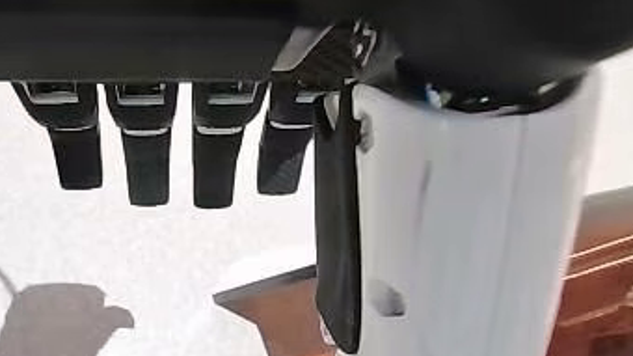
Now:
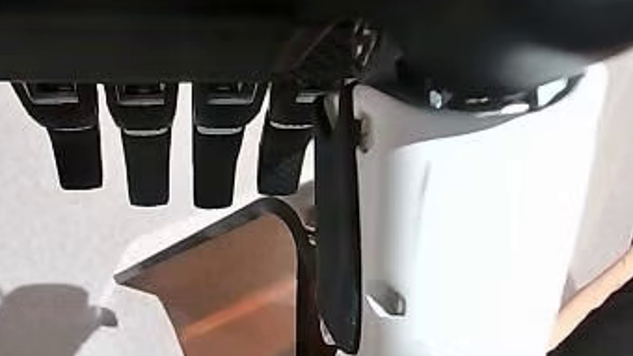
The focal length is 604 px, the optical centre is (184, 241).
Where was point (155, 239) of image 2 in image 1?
[261, 264]
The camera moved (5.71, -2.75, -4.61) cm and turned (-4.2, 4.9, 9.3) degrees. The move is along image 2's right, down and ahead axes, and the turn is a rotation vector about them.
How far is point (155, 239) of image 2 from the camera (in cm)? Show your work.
Match in image 1: (261, 264)
Lens distortion: small
With the camera's turn undone = (261, 264) rotated by (4.2, -4.9, -9.3) degrees = (208, 211)
Parallax in x = 208 - 155 = 53 px
Pixels from centre = 208 - 184 = 24 px
Depth = (focal length * move right - pixels from centre * move ahead) / parallax = (604 * 5.71 - 24 * (-4.61)) / 53 = (3448.84 - (-110.64)) / 53 = 3559.48 / 53 = 67.2 cm
